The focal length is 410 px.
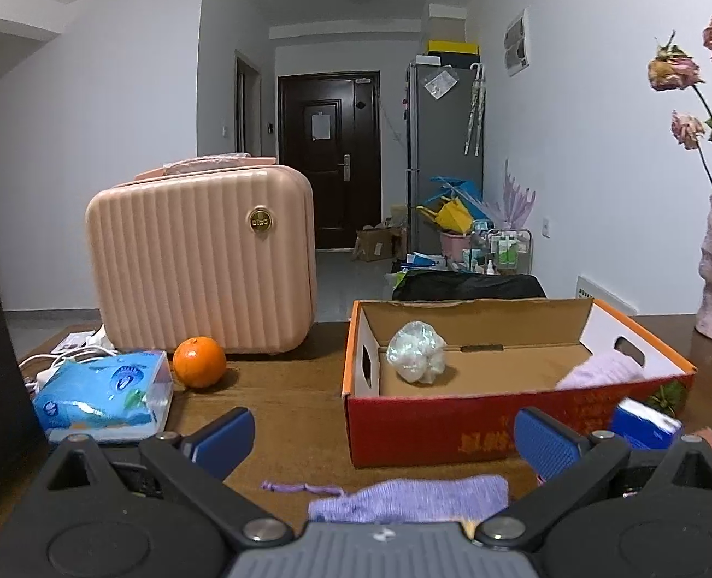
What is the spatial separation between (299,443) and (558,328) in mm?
372

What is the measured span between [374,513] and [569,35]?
6.098 ft

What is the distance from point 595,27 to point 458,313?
4.586 feet

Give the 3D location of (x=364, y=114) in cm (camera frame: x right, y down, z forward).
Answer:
(7.6, -203.2, 446.9)

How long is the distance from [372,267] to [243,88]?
2.22 meters

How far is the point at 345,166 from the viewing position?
183.18 inches

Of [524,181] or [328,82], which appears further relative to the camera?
[328,82]

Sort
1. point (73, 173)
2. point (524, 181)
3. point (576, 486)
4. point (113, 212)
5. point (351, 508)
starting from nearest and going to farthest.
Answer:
point (576, 486) < point (351, 508) < point (113, 212) < point (524, 181) < point (73, 173)

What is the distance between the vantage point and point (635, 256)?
1070 millimetres

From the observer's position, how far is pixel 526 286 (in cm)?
121.3

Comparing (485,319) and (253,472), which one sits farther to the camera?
(485,319)

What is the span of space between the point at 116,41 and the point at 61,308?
2166 millimetres

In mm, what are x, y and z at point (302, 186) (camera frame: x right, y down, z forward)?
(-64, -121, 471)

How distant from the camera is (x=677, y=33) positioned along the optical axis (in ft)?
2.22

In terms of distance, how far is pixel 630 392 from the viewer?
0.920 ft

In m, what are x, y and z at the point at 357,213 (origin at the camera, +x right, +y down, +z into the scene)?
(0.007, -0.897, 4.819)

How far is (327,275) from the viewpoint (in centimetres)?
383.8

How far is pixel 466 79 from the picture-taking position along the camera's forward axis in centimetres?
270.0

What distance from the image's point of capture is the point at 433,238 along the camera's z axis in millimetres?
3030

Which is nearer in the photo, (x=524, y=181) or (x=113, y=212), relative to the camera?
(x=113, y=212)

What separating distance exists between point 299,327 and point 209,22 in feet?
9.52

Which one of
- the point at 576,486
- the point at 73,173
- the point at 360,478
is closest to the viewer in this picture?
the point at 576,486

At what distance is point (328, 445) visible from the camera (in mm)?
344
